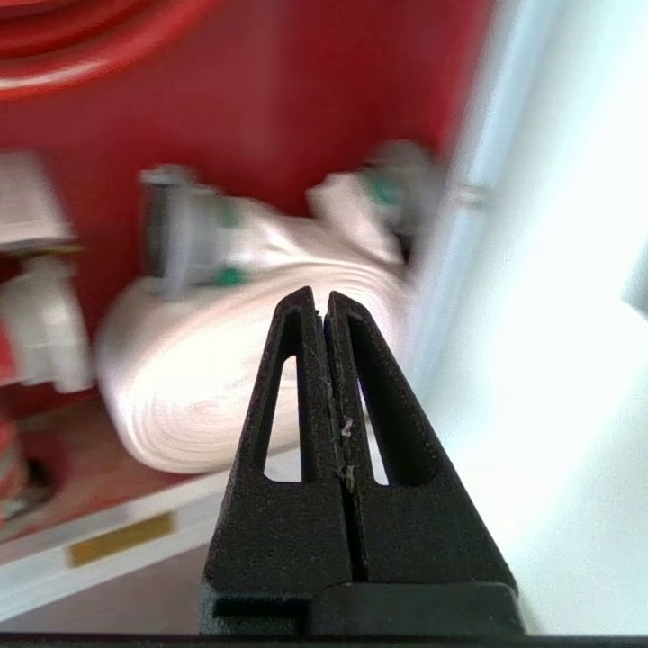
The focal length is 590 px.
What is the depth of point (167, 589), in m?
0.58
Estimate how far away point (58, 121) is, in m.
0.43
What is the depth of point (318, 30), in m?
0.48
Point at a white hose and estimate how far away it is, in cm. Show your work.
Pixel: (179, 347)
Edges: (113, 421), (356, 244)
Size in the image = sqrt((356 - 113)**2 + (421 - 244)**2) = 301 px
Physical size ~ 25.5 cm
Distance = focal length * physical size / size in the image = 590 * 25.5 / 301 = 50.0 cm
